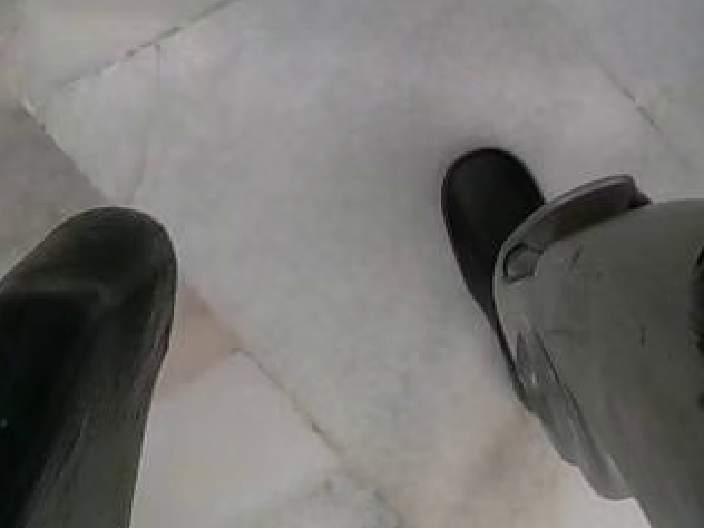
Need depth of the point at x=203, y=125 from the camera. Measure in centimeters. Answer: 64.0 cm
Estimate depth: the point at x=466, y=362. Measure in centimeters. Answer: 65.3 cm
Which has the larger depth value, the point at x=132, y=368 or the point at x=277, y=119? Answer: the point at x=277, y=119
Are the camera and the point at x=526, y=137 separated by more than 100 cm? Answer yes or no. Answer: no
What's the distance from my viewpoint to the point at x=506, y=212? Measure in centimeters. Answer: 59.8 cm
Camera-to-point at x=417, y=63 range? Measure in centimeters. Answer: 62.4 cm
